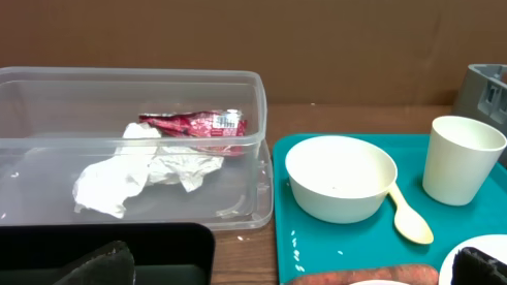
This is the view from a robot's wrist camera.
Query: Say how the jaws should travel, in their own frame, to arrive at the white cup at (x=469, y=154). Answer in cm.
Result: 17.6 cm right, 8.7 cm down, 22.5 cm forward
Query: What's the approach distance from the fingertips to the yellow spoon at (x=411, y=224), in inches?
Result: 7.7 in
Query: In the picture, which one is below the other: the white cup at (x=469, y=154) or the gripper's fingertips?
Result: The gripper's fingertips
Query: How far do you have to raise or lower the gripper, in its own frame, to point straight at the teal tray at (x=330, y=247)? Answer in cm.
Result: 16.0 cm down
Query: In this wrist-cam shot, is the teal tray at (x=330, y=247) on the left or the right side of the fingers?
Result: Right
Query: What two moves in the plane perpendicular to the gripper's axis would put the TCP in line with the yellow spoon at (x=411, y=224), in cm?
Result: 11.9 cm right, 15.2 cm down
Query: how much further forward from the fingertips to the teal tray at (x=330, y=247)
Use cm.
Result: 17.3 cm
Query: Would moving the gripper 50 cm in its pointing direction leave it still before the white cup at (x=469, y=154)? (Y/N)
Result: N
